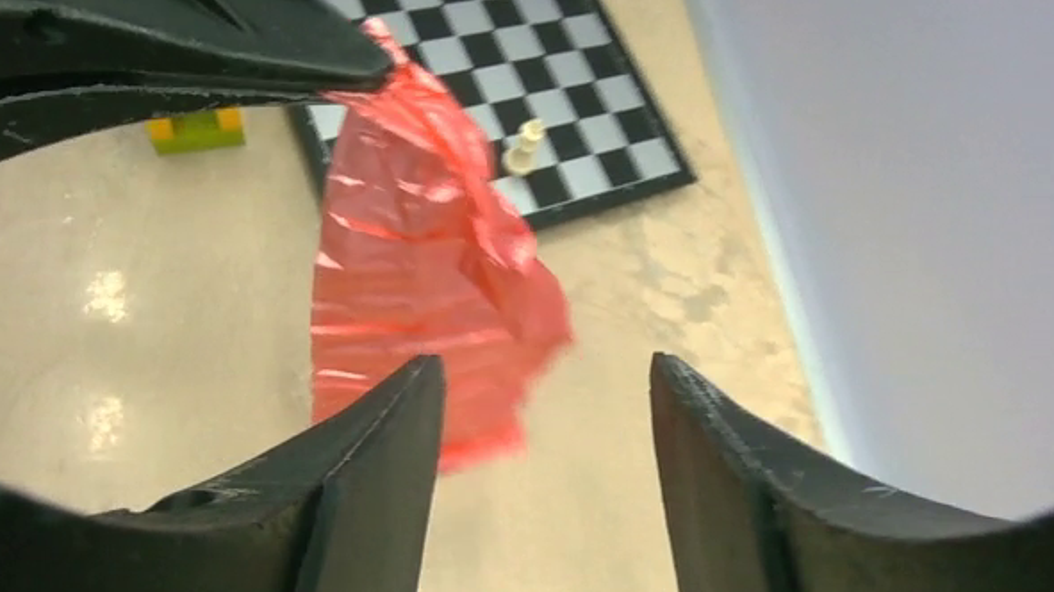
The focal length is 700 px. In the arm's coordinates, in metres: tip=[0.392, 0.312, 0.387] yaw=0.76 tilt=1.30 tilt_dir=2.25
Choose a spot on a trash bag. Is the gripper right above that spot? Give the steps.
Trash bag: at (414, 277)
Spot straight below the gripper: (398, 524)
Error right in the image ≈ -0.023 m, after correcting for the viewing angle (in raw pixels, the point is right of the landing spot)
Error up in the image ≈ 0.054 m
Image right, in the arm's axes = (cos(yaw), sin(yaw)) = (cos(0.76), sin(0.76)) = (0.725, 0.689)
Image up, in the arm's axes = (-sin(yaw), cos(yaw)) = (-0.689, 0.725)
Move = error right * image right + error up * image up = -0.023 * (0.725, 0.689) + 0.054 * (-0.689, 0.725) = (-0.054, 0.023) m
Target = tip + move = (0.392, 0.312) + (-0.054, 0.023) = (0.338, 0.335) m
Distance to move = sqrt((-0.054)^2 + 0.023^2) = 0.059 m
Lined up (within 0.02 m)? 0.059 >= 0.02, so no
